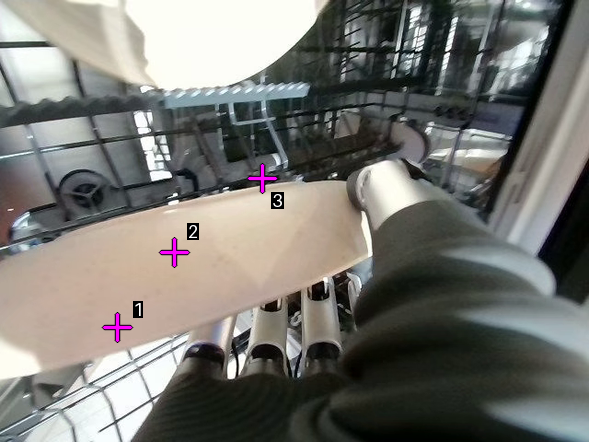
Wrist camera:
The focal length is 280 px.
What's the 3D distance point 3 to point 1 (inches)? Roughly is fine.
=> 9 inches
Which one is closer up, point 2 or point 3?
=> Point 2
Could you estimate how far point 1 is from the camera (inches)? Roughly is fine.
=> 3 inches
